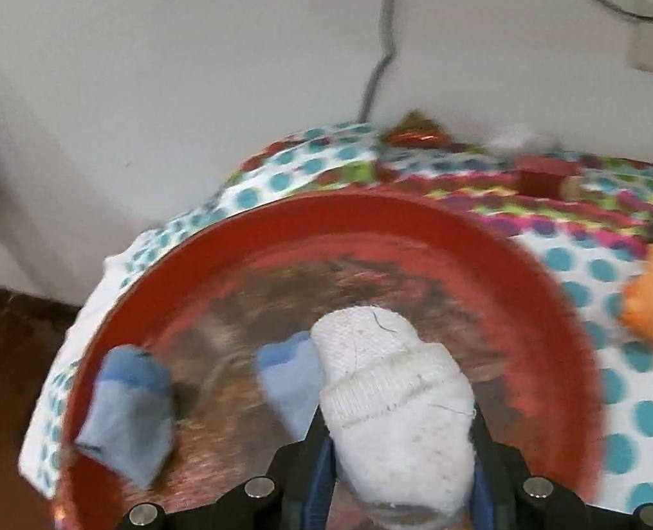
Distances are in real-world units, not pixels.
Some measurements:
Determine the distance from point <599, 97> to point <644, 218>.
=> Just about 14.2 centimeters.
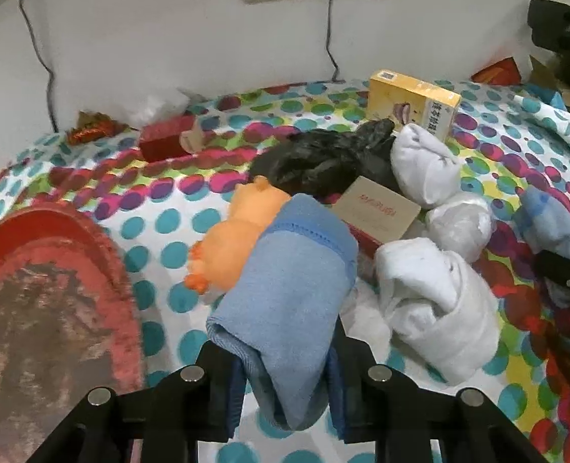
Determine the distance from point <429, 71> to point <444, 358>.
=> Just about 36.1 centimeters.
